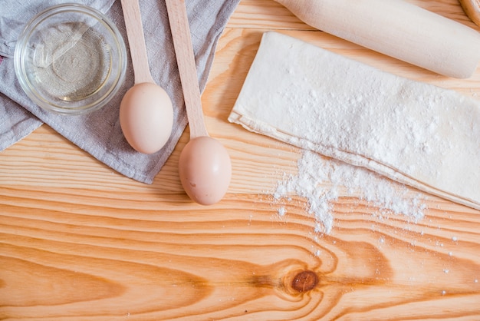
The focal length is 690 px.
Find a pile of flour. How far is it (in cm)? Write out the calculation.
Location: (348, 181)
Edges: (279, 181), (423, 201)
Span in pixels = sqrt((423 - 279)^2 + (201 - 181)^2) = 145 px
Actual span ≈ 12.1 cm
Distance from the camera = focal length * actual span / span in pixels = 690 * 12.1 / 145 = 57.6 cm
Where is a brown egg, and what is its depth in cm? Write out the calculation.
Location: (146, 117)
Edges: (144, 82), (149, 153)
Span in pixels = sqrt((149 - 144)^2 + (153 - 82)^2) = 71 px
Actual span ≈ 5.5 cm
Distance from the camera = focal length * actual span / span in pixels = 690 * 5.5 / 71 = 53.5 cm
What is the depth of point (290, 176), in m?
0.575
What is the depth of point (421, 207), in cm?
57.7
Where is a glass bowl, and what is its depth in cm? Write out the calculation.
Location: (70, 59)
Edges: (14, 51), (126, 67)
Span in pixels = sqrt((126 - 14)^2 + (67 - 51)^2) = 113 px
Actual span ≈ 9.2 cm
Distance from the camera = focal length * actual span / span in pixels = 690 * 9.2 / 113 = 56.2 cm
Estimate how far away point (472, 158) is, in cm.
56.7
